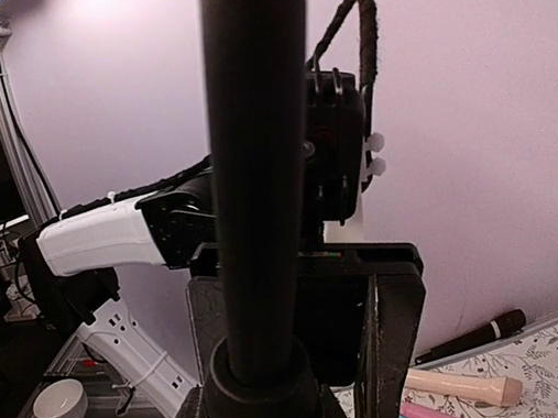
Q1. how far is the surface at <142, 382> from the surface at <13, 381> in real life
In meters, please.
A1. Approx. 2.455 meters

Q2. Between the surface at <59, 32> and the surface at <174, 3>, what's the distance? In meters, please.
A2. Approx. 0.188 meters

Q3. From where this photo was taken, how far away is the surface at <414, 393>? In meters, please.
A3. Approx. 0.539 meters

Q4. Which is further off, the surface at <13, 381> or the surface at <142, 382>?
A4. The surface at <13, 381>

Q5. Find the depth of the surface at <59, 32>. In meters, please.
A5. Approx. 0.458 meters

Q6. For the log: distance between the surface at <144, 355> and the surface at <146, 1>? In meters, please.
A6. Approx. 0.468 meters

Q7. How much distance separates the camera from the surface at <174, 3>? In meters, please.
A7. Approx. 0.453 meters

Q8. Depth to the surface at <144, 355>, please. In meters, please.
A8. Approx. 0.391 meters

